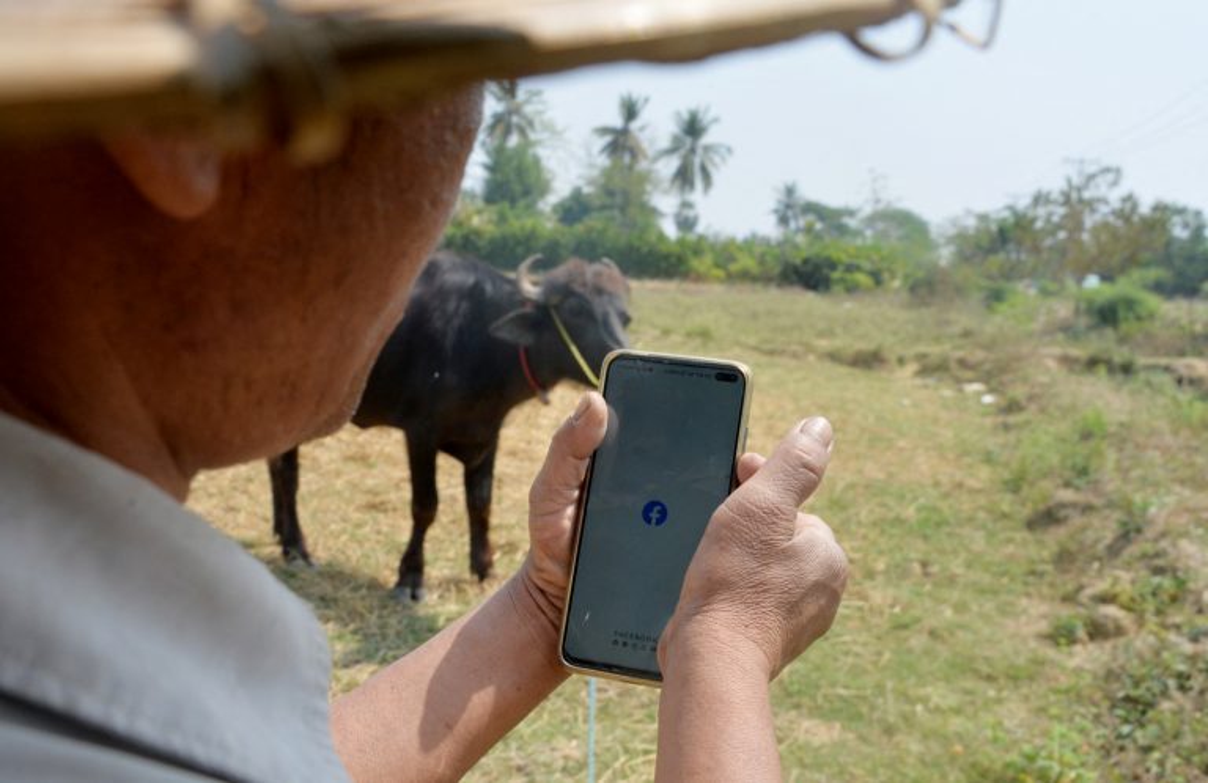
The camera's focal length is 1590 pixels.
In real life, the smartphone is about 15.7 cm long.
